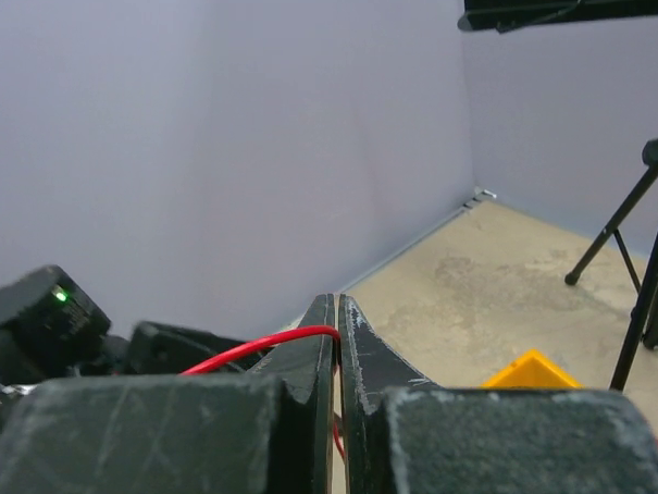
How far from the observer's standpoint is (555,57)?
0.665m

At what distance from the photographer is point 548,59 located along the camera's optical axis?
0.676 metres

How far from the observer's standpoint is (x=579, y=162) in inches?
28.27

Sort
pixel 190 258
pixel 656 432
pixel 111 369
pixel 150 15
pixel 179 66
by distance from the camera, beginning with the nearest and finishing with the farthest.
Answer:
pixel 111 369
pixel 656 432
pixel 150 15
pixel 179 66
pixel 190 258

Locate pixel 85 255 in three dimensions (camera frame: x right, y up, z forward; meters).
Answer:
(-0.345, -0.012, 0.611)

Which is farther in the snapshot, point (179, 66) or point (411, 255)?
point (411, 255)

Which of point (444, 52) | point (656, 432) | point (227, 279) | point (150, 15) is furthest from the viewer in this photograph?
point (444, 52)

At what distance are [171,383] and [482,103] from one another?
0.918 metres

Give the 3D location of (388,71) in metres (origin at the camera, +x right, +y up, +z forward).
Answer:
(0.105, 0.308, 0.749)

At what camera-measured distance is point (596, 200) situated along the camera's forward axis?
72.5cm

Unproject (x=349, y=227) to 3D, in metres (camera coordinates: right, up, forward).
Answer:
(0.041, 0.037, 0.838)

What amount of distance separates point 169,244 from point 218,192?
0.110 m

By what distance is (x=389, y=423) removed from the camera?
0.033 m

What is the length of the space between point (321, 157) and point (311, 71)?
140 millimetres

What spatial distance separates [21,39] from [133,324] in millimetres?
410

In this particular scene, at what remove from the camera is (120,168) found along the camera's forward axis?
23.28 inches

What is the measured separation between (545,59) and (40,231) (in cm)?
79.3

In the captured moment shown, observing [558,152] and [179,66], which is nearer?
[179,66]

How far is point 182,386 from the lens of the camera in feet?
0.111

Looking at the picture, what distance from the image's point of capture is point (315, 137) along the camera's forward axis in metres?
0.727

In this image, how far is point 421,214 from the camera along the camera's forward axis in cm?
92.5

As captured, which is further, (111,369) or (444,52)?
(444,52)

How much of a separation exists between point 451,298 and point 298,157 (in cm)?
35.3
